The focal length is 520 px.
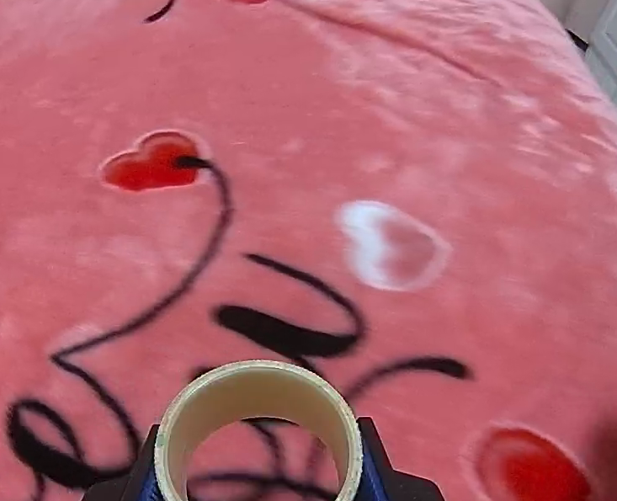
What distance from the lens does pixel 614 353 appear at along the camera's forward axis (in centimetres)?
21.3

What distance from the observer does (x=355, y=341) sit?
196 mm

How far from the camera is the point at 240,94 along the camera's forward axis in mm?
283

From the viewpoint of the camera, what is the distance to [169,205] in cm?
22.3

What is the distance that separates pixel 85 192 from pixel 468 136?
0.212 metres

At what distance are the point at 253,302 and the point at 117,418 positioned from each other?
6.8 cm

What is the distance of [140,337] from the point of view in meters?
0.182

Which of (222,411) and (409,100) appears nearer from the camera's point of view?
(222,411)

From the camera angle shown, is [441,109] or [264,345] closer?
[264,345]

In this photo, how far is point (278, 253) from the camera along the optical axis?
0.215 meters

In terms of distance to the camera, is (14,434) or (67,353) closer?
(14,434)

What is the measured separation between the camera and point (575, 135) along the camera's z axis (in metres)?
0.335

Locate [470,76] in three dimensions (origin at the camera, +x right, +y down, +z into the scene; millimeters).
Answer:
(116, -126, 345)

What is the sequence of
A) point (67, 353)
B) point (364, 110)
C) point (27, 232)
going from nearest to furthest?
point (67, 353) → point (27, 232) → point (364, 110)

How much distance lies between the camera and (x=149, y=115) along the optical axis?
10.31 inches

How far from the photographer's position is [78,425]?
0.157m

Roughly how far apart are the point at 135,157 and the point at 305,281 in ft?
0.349

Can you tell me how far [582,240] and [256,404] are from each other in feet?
0.729

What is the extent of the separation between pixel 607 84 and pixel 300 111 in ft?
5.828

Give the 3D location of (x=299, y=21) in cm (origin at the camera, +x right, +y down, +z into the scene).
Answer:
(-0.4, -16.7, 35.2)

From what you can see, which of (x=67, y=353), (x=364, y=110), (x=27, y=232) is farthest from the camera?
(x=364, y=110)

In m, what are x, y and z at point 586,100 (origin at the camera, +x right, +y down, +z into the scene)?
(0.236, -0.133, 0.384)

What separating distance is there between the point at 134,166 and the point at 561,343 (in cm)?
21.4
